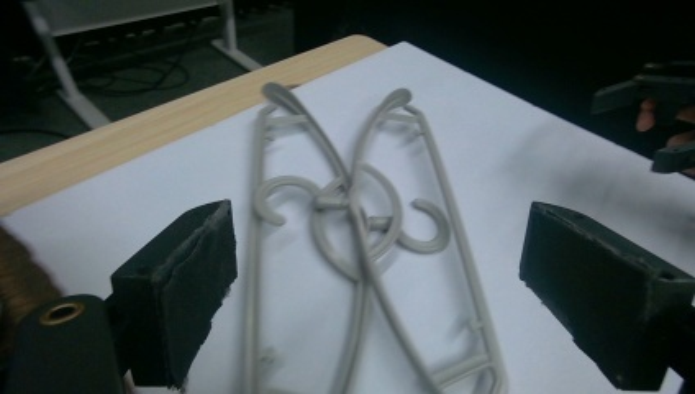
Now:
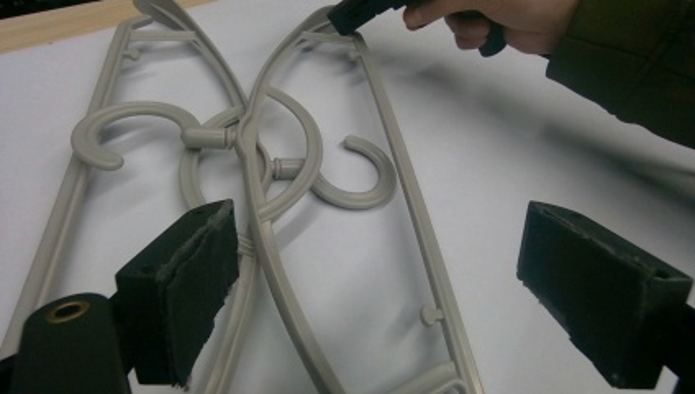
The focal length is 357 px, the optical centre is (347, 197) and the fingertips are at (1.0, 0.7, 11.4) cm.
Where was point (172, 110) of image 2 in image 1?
[305, 182]
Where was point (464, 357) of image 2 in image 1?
[495, 350]
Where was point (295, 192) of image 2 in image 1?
[388, 242]
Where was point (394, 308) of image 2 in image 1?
[450, 319]
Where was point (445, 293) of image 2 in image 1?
[483, 309]
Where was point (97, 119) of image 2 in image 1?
[264, 190]
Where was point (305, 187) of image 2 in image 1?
[394, 238]
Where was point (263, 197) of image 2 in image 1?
[369, 245]
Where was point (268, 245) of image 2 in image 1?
[376, 276]
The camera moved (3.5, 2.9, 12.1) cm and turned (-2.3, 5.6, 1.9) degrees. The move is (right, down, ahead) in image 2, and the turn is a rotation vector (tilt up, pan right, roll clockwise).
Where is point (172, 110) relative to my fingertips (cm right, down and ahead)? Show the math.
In image 1: (305, 182)
Lens distortion: small
Without the rotation = (305, 182) rotated by (2.3, -5.6, -1.9) degrees = (268, 169)
Disparity in x = 268 - 172 = 96 px
Pixels from centre = 268 - 347 = -79 px
Depth = (focal length * move right - pixels from centre * move ahead) / disparity = (357 * 3.5 - (-79) * 12.1) / 96 = (1249.5 - (-955.9)) / 96 = 2205.4 / 96 = 23.0 cm
Right of the camera = (x - centre x) * depth / focal length = (172 - 347) * 23.0 / 357 = -11.3 cm
Down from the camera = (y - centre y) * depth / focal length = (110 - 197) * 23.0 / 357 = -5.6 cm
Offset = (right, down, depth) - fingertips = (-11.3, -5.6, 23.0) - (1.0, 0.7, 11.4) = (-12.3, -6.3, 11.6) cm
Between the fingers? no
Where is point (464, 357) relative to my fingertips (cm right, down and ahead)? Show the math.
In image 1: (495, 350)
Lens distortion: small
Without the rotation = (495, 350) rotated by (2.3, -5.6, -1.9) degrees = (458, 324)
Disparity in y = 324 - 357 = -33 px
Pixels from centre = 324 - 197 = 127 px
Depth = (focal length * move down - pixels from centre * move ahead) / disparity = (357 * 2.9 - 127 * 12.1) / (-33) = (1035.3 - 1536.7) / (-33) = -501.4 / (-33) = 15.2 cm
Right of the camera = (x - centre x) * depth / focal length = (464 - 347) * 15.2 / 357 = 5.0 cm
Down from the camera = (y - centre y) * depth / focal length = (357 - 197) * 15.2 / 357 = 6.8 cm
Offset = (right, down, depth) - fingertips = (5.0, 6.8, 15.2) - (1.0, 0.7, 11.4) = (4.0, 6.1, 3.8) cm
Between the fingers? no
